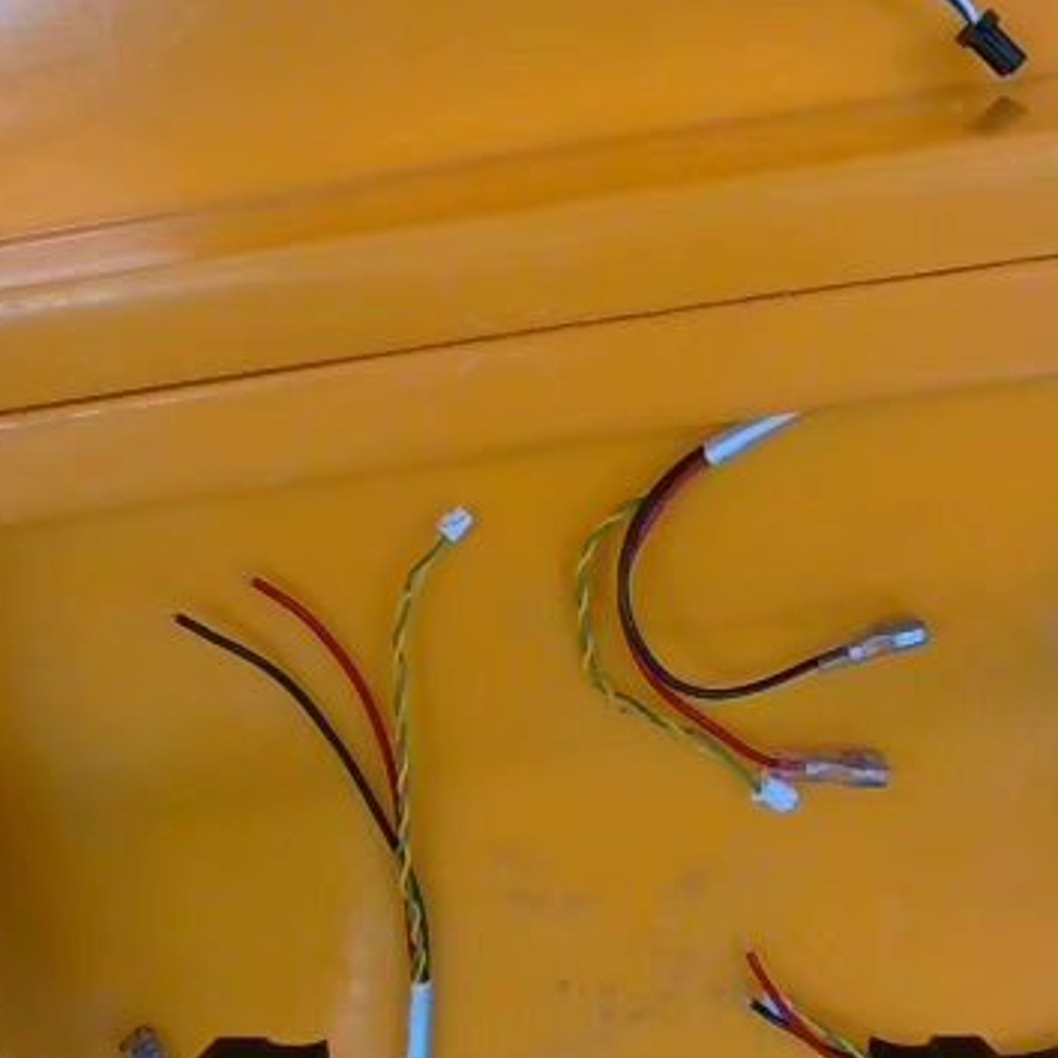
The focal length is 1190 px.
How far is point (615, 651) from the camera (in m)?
0.232
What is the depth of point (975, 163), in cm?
14.3
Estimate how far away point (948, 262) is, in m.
0.146
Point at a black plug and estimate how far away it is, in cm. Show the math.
Location: (987, 37)
Edges: (972, 21), (1011, 74)
Size in the image = √((1011 − 972)² + (74 − 21)²) = 66 px
Actual size ≈ 1.1 cm
Distance from the camera = focal length × actual size / size in the image = 1190 × 1.1 / 66 = 19.8 cm
